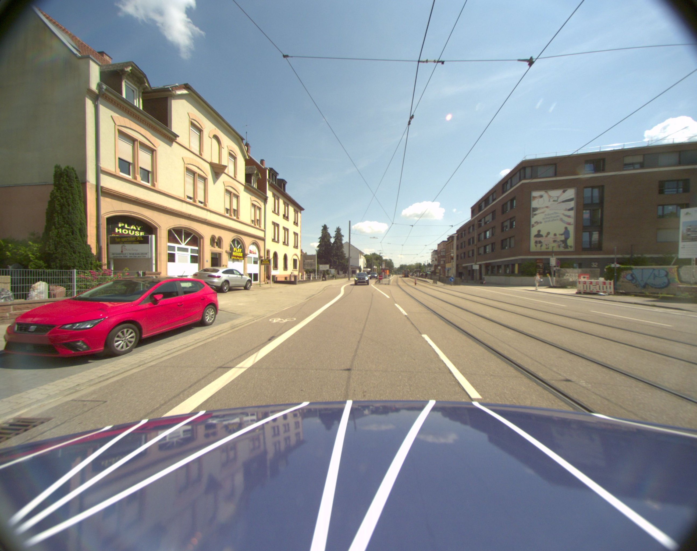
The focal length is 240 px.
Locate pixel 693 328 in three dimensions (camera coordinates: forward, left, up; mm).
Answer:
(7411, -10417, -1509)

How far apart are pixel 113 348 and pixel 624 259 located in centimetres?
4710

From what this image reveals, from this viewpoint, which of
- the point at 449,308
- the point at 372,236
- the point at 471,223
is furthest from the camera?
the point at 471,223

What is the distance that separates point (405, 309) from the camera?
10.4 meters

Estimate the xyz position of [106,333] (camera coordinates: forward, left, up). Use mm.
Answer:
(4408, 4392, -990)

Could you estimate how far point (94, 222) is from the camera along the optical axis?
10.6 metres

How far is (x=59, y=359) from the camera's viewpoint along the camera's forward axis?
13.0ft

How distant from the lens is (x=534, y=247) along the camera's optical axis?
1330 inches

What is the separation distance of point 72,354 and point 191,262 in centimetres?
1454

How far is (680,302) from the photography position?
13382mm

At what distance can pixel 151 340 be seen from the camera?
5.33 meters

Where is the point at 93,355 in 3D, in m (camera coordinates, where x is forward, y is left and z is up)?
(4.21, 4.42, -1.32)

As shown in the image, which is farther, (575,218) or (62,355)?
(575,218)

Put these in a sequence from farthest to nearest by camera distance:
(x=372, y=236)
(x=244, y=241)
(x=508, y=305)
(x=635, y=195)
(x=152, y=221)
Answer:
(x=372, y=236) > (x=635, y=195) > (x=244, y=241) > (x=152, y=221) > (x=508, y=305)

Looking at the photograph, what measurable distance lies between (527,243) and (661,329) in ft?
104

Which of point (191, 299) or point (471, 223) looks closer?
point (191, 299)

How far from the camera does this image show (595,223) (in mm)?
32939

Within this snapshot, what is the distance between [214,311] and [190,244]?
11.6 metres

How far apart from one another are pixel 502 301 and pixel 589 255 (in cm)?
2961

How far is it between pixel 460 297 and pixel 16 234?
2284 centimetres

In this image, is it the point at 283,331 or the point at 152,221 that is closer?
the point at 283,331

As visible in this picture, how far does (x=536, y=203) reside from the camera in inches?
1324

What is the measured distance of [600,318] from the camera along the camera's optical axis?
871 cm
